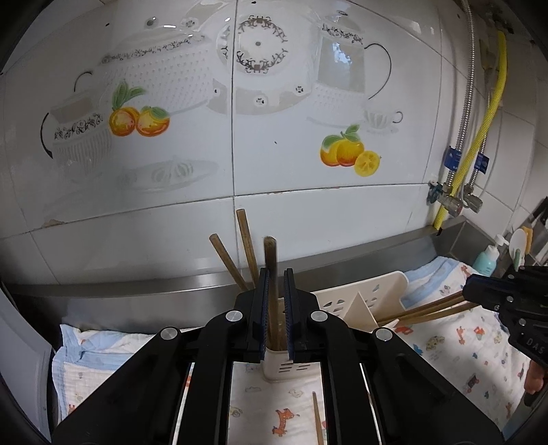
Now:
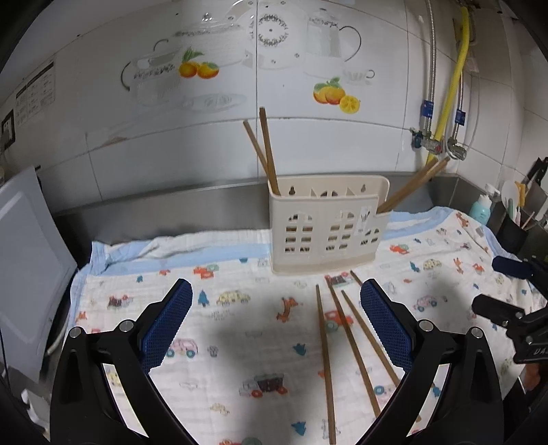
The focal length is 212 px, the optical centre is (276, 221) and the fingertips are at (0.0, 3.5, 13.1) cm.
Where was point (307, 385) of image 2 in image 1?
out of view
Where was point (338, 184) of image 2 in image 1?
[347, 292]
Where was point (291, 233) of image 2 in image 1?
[286, 365]
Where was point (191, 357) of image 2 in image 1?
out of view
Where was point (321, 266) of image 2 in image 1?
[318, 373]
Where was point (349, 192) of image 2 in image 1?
[358, 297]
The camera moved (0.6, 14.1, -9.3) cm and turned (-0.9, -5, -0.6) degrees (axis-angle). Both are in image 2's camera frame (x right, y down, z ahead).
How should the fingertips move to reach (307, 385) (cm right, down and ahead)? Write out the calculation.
Same point in image 1: out of view, so can't triangulate
Depth ~ 18.7 cm
Right of the camera ~ 3.6 cm
Down from the camera ~ 19.0 cm
Offset = (right, down, depth) - fingertips = (3.6, 19.0, 18.7) - (0.0, 3.5, 13.1) = (3.6, 15.5, 5.6) cm
Would the fingertips close on that exact spot? no
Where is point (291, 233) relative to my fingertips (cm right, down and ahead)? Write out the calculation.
Same point in image 1: (286, 365)
Lens distortion: too large to triangulate
Depth ~ 29.0 cm
Right of the camera = (x - centre x) * depth / focal length = (291 - 276) * 29.0 / 212 = 2.1 cm
Down from the camera = (y - centre y) * depth / focal length = (233 - 221) * 29.0 / 212 = 1.6 cm
Offset = (right, down, depth) - fingertips = (2.1, 1.6, 29.0) - (0.0, 3.5, 13.1) = (2.1, -1.9, 15.9) cm
Would the fingertips close on that exact spot? no
